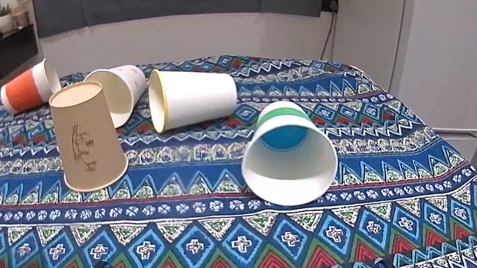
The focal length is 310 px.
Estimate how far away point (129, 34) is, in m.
1.075
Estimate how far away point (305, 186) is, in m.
0.273
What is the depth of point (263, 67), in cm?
51.5
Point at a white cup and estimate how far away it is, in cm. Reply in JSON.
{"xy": [183, 96], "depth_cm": 32.3}
